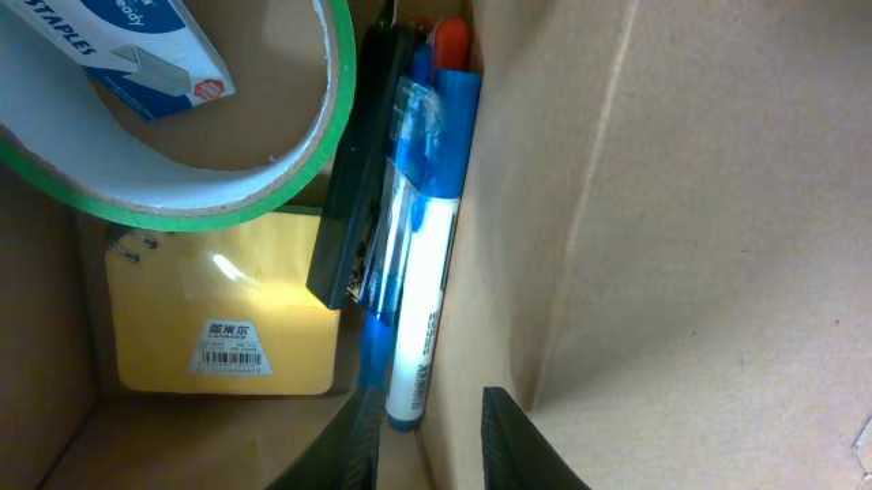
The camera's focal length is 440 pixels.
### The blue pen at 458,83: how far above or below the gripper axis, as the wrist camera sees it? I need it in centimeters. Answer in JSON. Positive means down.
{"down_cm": -6}

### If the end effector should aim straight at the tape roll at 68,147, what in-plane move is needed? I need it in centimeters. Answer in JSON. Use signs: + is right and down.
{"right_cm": -9, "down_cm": -5}

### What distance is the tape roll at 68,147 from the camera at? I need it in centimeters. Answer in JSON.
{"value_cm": 11}

